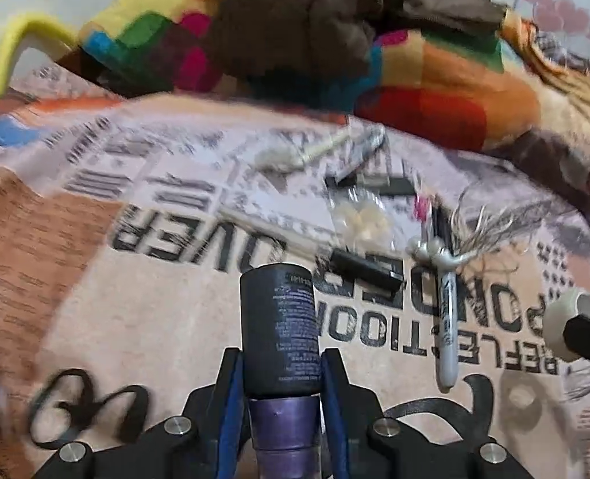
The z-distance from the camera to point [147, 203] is 0.25 meters.
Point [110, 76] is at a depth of 0.57 meters.
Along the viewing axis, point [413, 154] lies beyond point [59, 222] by 0.10 meters.
